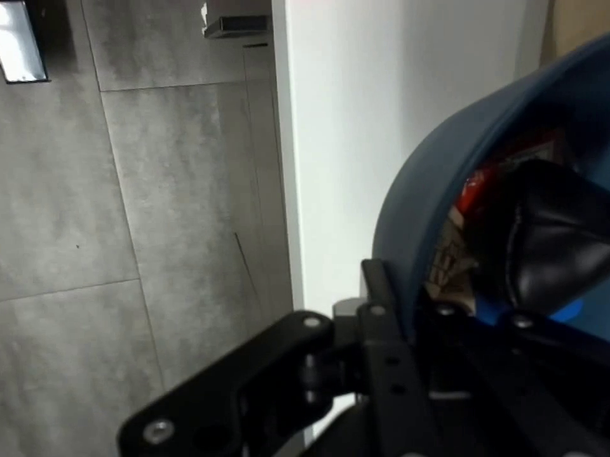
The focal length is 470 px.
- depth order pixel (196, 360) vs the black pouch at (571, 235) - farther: pixel (196, 360)
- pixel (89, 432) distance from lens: 1315 millimetres
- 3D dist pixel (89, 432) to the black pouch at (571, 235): 1467 millimetres
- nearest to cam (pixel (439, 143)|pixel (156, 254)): pixel (439, 143)
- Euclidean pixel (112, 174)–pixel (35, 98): 221 millimetres
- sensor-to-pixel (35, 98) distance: 1020 millimetres
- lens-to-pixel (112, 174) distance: 1108 millimetres
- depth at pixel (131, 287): 1211 millimetres
